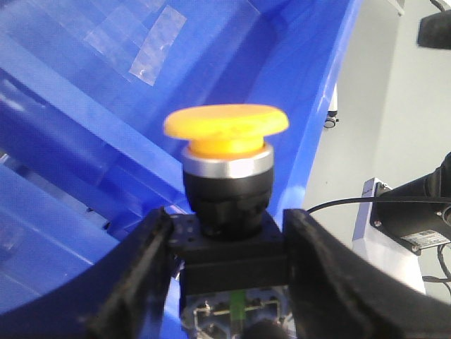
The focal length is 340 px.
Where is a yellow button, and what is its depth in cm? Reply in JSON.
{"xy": [221, 131], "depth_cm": 9.3}
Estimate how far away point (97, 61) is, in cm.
37.1
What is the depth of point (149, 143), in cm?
18.4
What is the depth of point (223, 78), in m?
0.467
